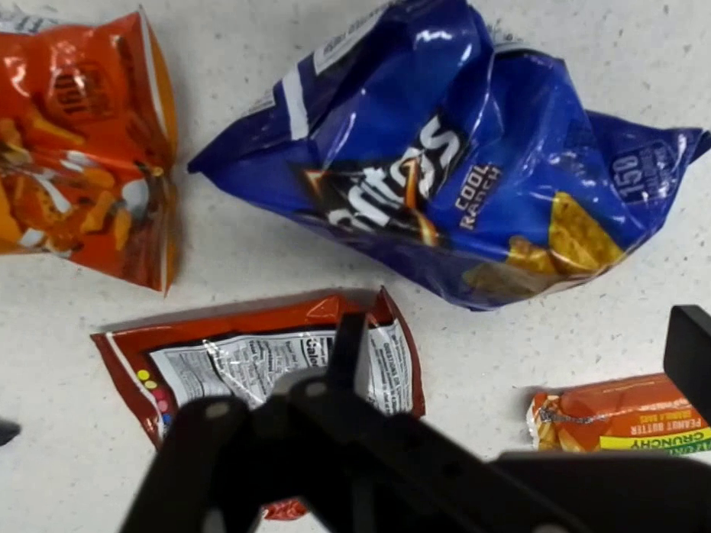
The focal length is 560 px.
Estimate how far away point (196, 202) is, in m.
0.231
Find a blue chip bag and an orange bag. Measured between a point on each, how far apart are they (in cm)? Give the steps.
Blue chip bag: pixel (423, 143), depth ~ 17.8 cm
Orange bag: pixel (50, 123), depth ~ 17.2 cm
Offset in the image plane ~ 11.6 cm
Depth offset = 17.8 - 17.2 = 0.6 cm
Straight-line distance = sqrt(offset in the image plane**2 + depth offset**2) = sqrt(11.6**2 + 0.6**2) = 11.6 cm
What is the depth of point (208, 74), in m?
0.201
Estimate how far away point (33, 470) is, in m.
0.330
